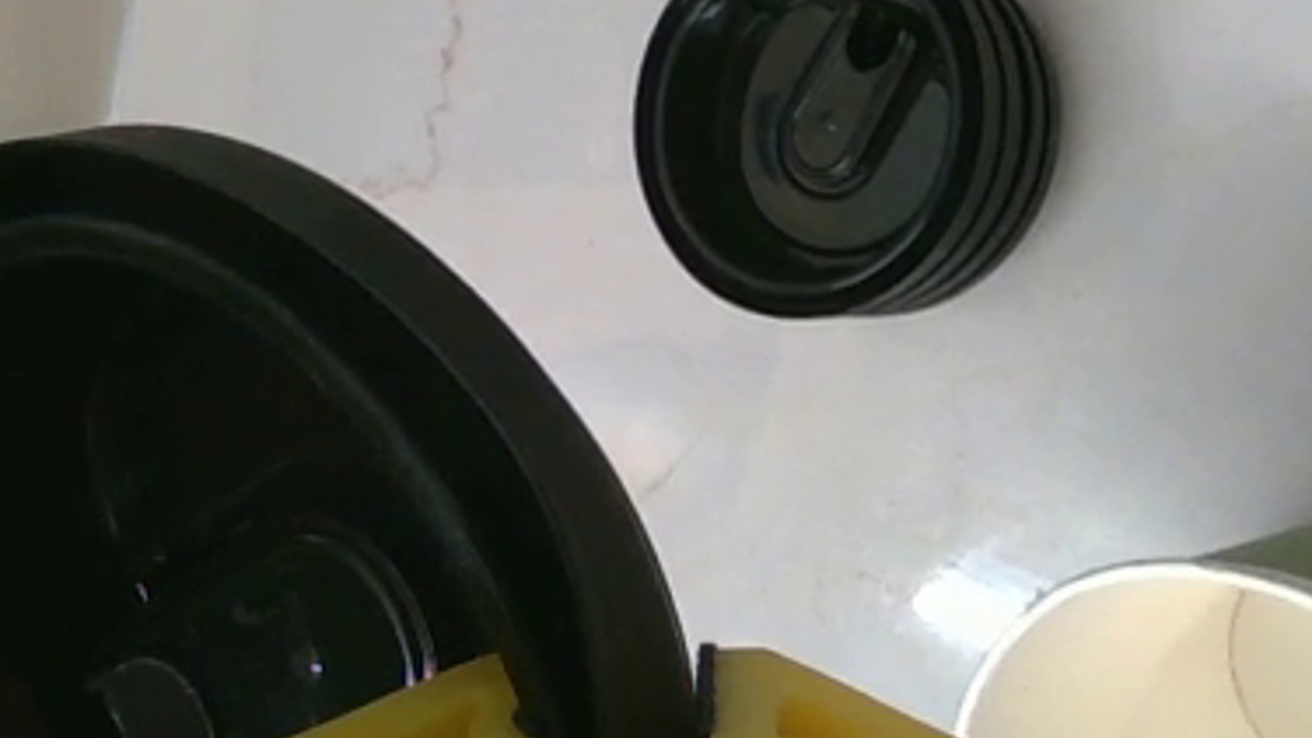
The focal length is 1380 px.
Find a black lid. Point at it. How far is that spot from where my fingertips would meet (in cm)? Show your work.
Where the fingertips would meet: at (628, 722), depth: about 9.4 cm
Black lid: at (844, 134), depth: about 31.3 cm
Ahead = object depth - fingertip depth = 31.3 - 9.4 = 21.9 cm
Right of the fingertips: about 5.2 cm
Down from the fingertips: about -5.6 cm
Distance = sqrt(ahead^2 + right^2 + down^2) = sqrt(21.9^2 + 5.2^2 + (-5.6)^2) = 23.2 cm
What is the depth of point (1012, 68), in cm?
28.9
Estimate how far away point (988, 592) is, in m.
0.335
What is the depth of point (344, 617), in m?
0.122
